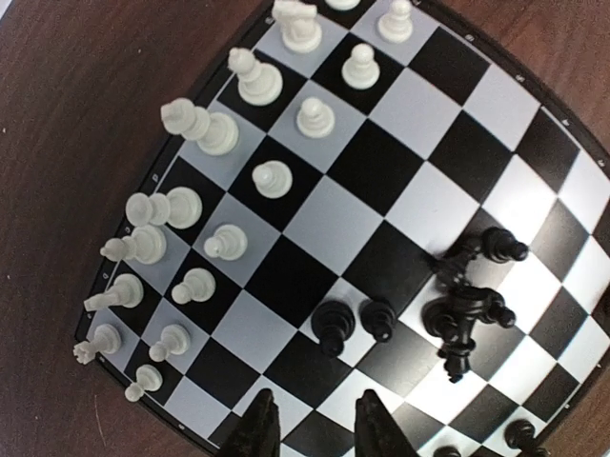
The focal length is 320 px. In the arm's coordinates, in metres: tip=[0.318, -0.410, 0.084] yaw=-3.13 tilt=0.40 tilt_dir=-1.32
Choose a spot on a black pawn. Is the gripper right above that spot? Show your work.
Black pawn: pixel (334, 321)
Going straight down, the gripper lands at: (328, 349)
Gap right in the picture ≈ 0.002 m
Gap up in the picture ≈ 0.017 m
Picture right, in the arm's axes = (cos(yaw), sin(yaw)) = (cos(-3.13), sin(-3.13)) = (-1.000, -0.012)
Picture up, in the arm's axes = (-sin(yaw), cos(yaw)) = (0.012, -1.000)
Move = gap right · picture right + gap up · picture up = 0.002 · (-1.000, -0.012) + 0.017 · (0.012, -1.000) = (-0.002, -0.017) m
New position = tip + move = (0.318, -0.410) + (-0.002, -0.017) = (0.316, -0.427) m
Distance to move = √((-0.002)² + (-0.017)²) = 0.017 m
Lined up (within 0.02 m)? 0.017 < 0.02, so yes
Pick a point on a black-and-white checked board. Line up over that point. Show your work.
Black-and-white checked board: pixel (458, 147)
Going straight down, the gripper lands at: (328, 349)
Gap right in the picture ≈ 0.058 m
Gap up in the picture ≈ 0.092 m
Picture right, in the arm's axes = (cos(yaw), sin(yaw)) = (cos(-3.13), sin(-3.13)) = (-1.000, -0.012)
Picture up, in the arm's axes = (-sin(yaw), cos(yaw)) = (0.012, -1.000)
Move = gap right · picture right + gap up · picture up = 0.058 · (-1.000, -0.012) + 0.092 · (0.012, -1.000) = (-0.057, -0.093) m
New position = tip + move = (0.318, -0.410) + (-0.057, -0.093) = (0.261, -0.503) m
Distance to move = √((-0.057)² + (-0.093)²) = 0.109 m
Lined up before the move (within 0.02 m)? 0.109 ≥ 0.02, so no
